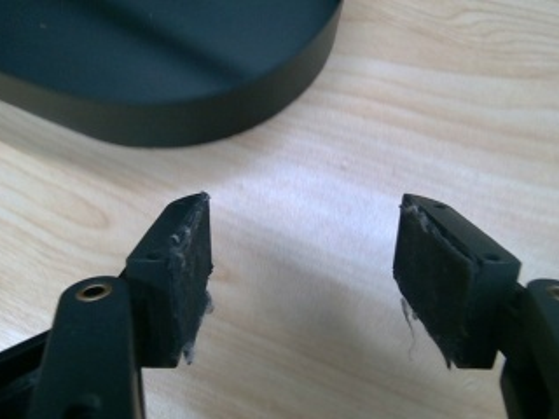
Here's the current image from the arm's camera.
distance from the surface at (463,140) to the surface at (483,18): 7 cm
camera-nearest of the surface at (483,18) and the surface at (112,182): the surface at (112,182)
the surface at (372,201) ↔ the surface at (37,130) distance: 13 cm
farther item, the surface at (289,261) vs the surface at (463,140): the surface at (463,140)
